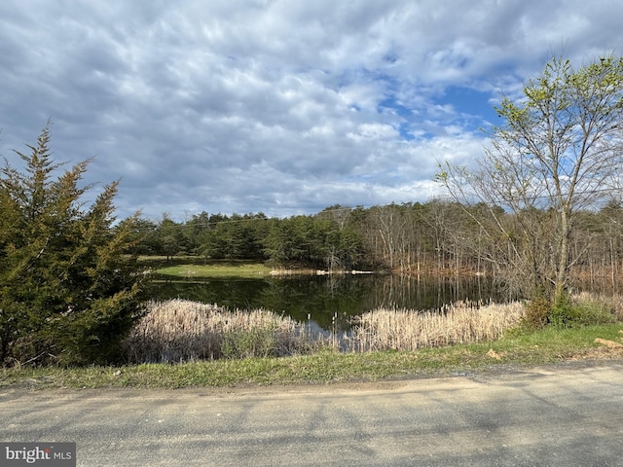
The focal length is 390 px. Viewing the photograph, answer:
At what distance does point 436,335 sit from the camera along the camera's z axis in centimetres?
1303

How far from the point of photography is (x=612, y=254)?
118 ft

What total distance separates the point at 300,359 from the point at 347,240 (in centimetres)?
6098

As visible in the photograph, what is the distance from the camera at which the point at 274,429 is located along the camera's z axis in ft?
12.3

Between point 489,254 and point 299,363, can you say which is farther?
point 489,254

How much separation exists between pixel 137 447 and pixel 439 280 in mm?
53073

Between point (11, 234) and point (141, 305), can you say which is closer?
point (11, 234)

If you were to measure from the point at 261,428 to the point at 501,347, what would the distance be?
5986 mm

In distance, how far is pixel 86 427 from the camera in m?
3.70

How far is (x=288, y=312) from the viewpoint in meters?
23.3

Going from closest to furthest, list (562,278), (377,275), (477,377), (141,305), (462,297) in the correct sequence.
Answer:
(477,377) < (141,305) < (562,278) < (462,297) < (377,275)

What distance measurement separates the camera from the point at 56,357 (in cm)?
667

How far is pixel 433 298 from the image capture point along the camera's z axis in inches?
1287

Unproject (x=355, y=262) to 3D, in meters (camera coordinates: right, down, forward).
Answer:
(7.98, 5.18, 69.88)

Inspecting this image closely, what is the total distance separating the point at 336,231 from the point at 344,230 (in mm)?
1614

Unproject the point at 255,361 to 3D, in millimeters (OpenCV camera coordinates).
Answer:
(-985, 2254, 6824)

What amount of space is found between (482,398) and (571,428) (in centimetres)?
99

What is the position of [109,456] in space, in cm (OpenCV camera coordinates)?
(-165, 183, 317)

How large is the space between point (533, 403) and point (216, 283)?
43.2 meters

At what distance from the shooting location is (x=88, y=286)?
689 cm

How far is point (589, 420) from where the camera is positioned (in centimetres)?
409

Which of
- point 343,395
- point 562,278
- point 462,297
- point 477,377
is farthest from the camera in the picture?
point 462,297

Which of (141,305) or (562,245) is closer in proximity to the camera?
(141,305)
